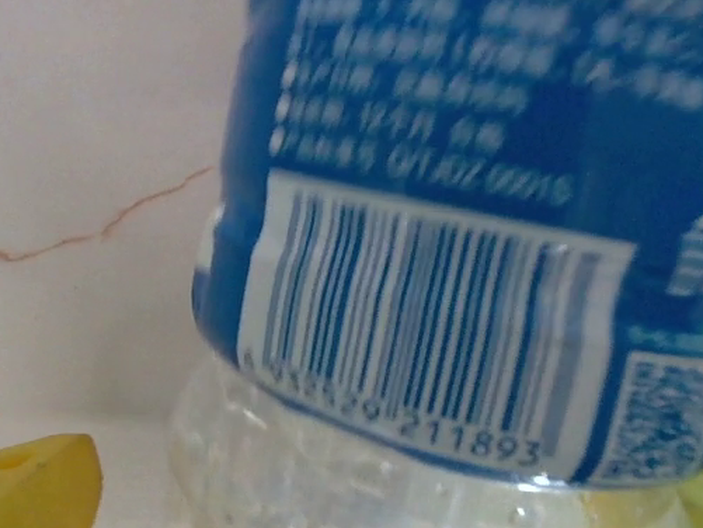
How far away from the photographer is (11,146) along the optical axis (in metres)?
0.101

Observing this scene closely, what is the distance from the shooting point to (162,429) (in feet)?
0.350

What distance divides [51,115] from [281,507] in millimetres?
87

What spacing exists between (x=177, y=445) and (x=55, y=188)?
5.5cm

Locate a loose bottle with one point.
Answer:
[438, 282]

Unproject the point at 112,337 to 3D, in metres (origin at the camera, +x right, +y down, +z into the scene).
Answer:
(-0.046, 0.014, 0.105)

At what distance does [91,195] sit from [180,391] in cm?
4.1

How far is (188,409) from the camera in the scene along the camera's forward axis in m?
0.106

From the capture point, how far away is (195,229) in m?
0.102

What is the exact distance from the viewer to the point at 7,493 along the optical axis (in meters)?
0.069

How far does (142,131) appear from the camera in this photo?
0.100m

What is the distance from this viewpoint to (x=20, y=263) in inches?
4.05

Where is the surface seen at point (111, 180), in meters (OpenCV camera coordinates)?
(-0.045, -0.016, 0.101)

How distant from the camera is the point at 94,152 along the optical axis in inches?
3.97
